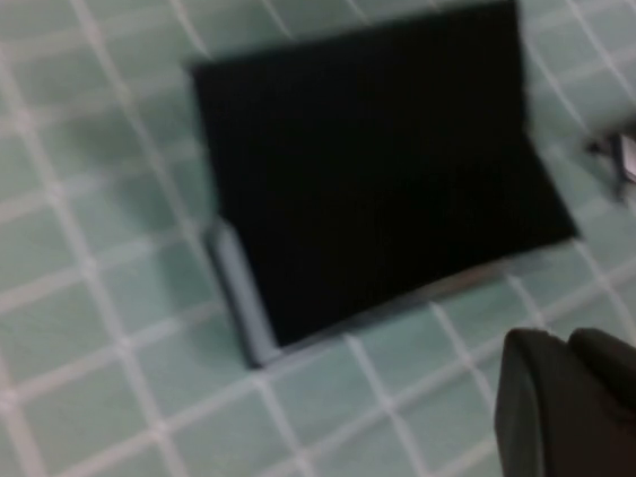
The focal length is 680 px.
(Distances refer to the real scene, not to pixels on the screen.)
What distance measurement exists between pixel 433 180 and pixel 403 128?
2.7 centimetres

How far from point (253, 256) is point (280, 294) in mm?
19

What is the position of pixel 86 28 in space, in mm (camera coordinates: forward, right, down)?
(335, -114, -104)

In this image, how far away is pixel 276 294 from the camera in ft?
0.892

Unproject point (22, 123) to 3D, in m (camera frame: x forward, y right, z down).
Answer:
(0.309, -0.135, -0.052)

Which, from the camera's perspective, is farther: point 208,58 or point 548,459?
point 208,58

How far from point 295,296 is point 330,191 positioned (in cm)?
5.0

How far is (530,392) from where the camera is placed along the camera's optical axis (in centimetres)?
9.9

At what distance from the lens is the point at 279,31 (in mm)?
365

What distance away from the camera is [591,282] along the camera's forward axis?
0.361 metres

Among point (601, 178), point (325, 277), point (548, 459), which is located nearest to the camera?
point (548, 459)

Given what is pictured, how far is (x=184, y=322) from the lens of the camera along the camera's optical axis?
29.4cm

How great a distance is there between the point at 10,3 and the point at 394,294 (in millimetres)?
232

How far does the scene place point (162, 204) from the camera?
12.25 inches

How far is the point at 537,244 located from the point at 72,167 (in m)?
0.213

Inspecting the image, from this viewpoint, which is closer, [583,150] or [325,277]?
[325,277]

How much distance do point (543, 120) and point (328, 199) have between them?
0.546 ft

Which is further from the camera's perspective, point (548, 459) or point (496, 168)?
point (496, 168)

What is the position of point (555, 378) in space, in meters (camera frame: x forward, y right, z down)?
(0.091, 0.031, 0.018)

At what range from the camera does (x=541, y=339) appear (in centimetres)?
10.6

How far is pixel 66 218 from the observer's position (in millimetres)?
297

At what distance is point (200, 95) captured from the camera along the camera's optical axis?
268mm

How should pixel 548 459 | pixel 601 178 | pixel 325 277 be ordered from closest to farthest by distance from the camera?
pixel 548 459, pixel 325 277, pixel 601 178
